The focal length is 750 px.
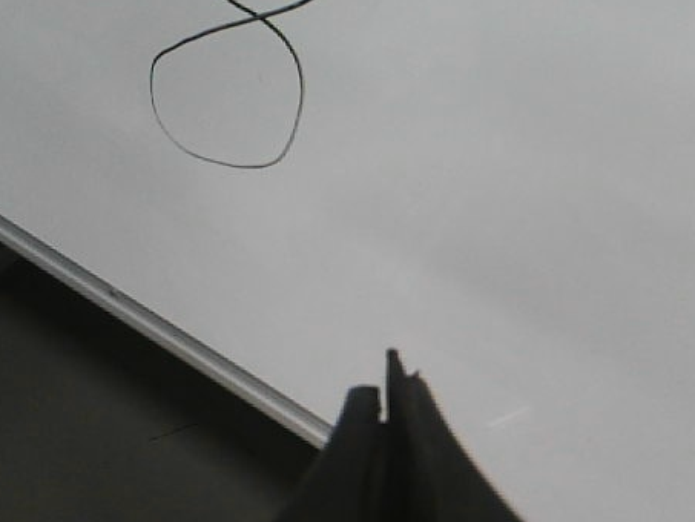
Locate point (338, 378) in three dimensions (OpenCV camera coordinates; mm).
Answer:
(-5, 70, 457)

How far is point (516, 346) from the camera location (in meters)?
0.40

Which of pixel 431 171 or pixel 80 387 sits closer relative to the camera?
pixel 431 171

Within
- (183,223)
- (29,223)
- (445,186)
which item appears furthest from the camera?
(29,223)

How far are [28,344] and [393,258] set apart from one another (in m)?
1.04

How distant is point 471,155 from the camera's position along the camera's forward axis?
385mm

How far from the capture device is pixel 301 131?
43.2 centimetres

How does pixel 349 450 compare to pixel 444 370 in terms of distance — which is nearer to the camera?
pixel 349 450

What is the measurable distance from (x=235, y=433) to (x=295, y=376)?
31.26 inches

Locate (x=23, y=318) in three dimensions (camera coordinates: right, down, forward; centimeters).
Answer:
(-54.8, 9.7, 131.7)

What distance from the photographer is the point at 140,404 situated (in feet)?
4.09

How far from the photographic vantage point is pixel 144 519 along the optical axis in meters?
1.14

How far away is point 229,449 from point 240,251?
0.81 m

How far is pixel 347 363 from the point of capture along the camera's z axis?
451 mm

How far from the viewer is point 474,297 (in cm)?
40.2

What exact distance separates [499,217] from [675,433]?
135 millimetres

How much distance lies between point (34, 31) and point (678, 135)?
0.41 meters

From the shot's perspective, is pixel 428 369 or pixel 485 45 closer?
pixel 485 45

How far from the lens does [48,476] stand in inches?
46.03

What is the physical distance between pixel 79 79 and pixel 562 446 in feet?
1.24

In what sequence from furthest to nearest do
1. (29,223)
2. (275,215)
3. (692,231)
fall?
(29,223) → (275,215) → (692,231)

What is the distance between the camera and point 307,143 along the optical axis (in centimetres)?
43.2

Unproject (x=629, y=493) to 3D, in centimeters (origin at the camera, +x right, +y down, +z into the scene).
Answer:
(14.4, 11.8, 38.6)
